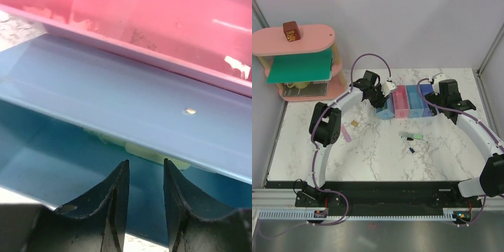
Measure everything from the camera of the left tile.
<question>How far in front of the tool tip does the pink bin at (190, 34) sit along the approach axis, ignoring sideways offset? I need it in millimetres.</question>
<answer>83 millimetres</answer>
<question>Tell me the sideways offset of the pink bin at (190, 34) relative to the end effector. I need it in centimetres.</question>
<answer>3.3 centimetres to the right</answer>
